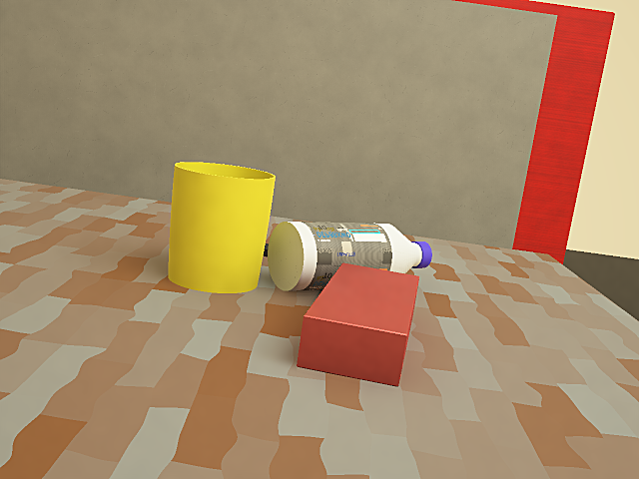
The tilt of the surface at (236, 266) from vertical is 3°.
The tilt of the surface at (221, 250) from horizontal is 87°.
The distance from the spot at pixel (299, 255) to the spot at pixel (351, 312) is 16.5 cm.
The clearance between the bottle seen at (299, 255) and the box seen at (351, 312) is 1.1 cm.
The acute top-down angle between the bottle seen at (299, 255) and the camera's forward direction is 55°.
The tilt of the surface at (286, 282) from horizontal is 90°.
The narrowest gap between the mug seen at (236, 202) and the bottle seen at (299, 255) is 0.9 cm.
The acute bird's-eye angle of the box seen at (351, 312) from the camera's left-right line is 80°.
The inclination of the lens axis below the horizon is 11°.
